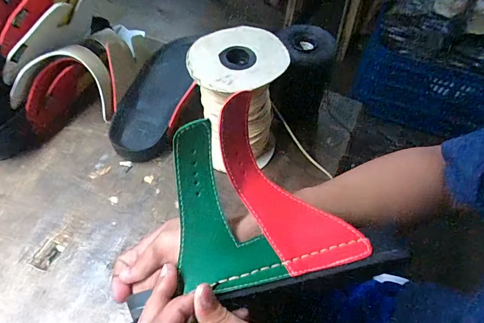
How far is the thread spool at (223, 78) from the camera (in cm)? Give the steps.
Endpoints: (224, 28), (224, 172)
Real size ≈ 16.9 cm
Size in pixels = 172 - 28 = 144 px
Focal length ≈ 340 px
Distance = focal length · real size / size in pixels = 340 · 16.9 / 144 = 39.9 cm
